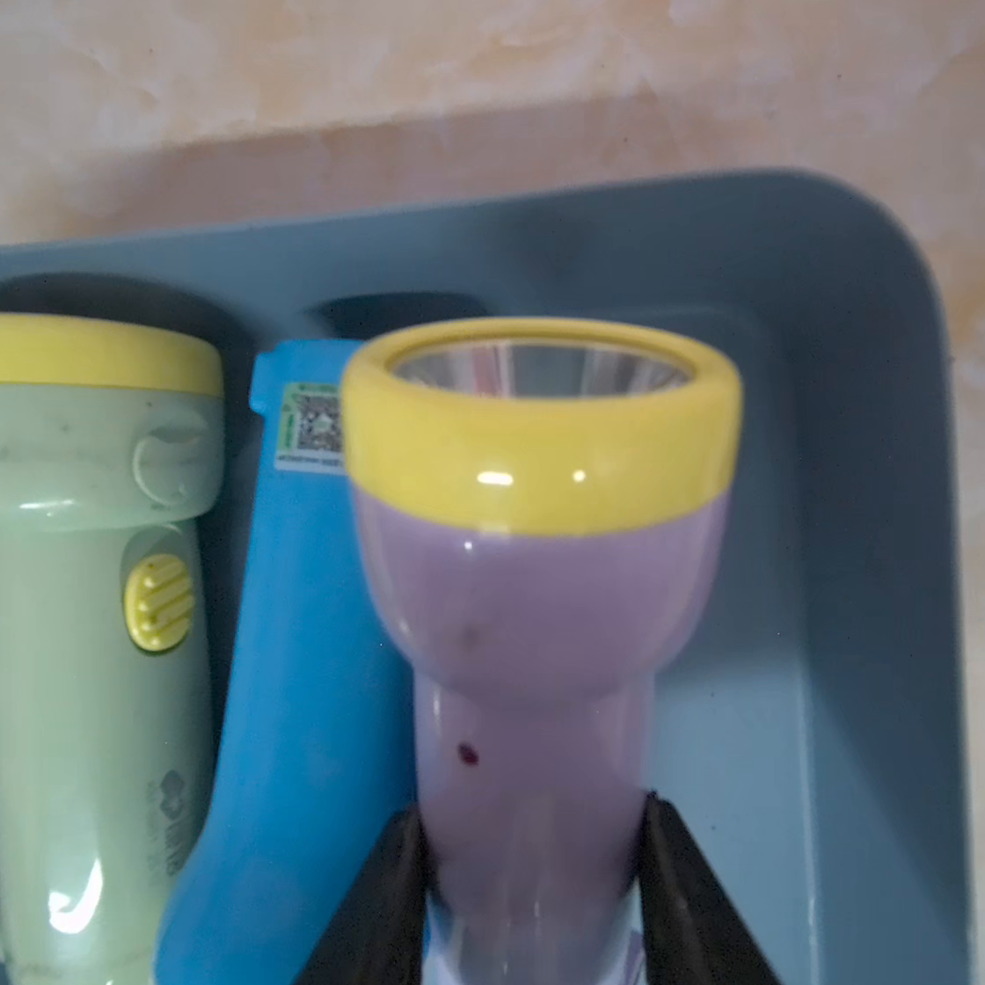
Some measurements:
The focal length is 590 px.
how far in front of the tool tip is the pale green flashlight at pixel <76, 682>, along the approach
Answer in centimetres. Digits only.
1.8
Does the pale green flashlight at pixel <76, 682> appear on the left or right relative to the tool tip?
left
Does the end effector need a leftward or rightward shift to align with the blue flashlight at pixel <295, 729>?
left
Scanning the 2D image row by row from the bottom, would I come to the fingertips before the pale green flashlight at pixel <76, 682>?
yes
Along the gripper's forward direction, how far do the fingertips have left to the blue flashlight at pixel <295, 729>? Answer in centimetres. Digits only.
0.8
